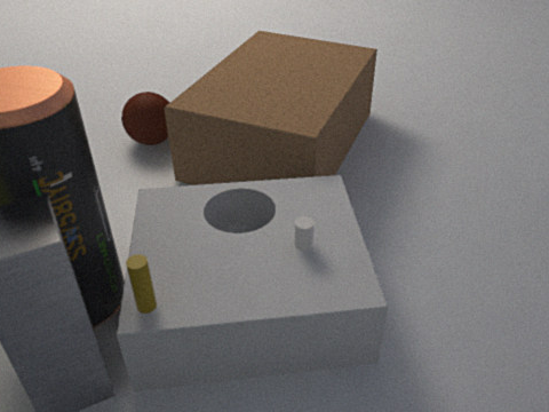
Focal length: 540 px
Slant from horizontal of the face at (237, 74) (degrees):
0 degrees
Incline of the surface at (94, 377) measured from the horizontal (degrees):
90 degrees
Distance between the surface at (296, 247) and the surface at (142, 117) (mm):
200 millimeters
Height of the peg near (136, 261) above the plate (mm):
29 millimeters
